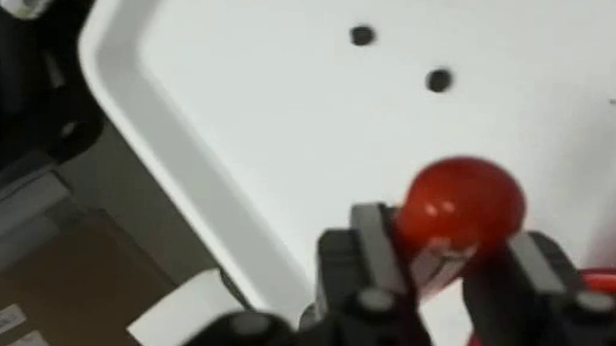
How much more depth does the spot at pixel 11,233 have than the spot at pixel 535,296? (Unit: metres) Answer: 1.92 metres.
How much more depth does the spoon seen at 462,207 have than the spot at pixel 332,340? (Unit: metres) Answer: 0.03 metres.
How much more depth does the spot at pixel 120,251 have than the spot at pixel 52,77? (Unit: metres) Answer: 0.91 metres.
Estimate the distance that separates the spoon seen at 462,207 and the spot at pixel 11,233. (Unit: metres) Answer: 2.04 metres.
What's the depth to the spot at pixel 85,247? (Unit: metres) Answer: 2.06 metres.
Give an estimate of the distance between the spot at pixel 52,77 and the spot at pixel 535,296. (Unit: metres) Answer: 1.09 metres.
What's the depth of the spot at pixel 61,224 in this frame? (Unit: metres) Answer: 2.12 metres.
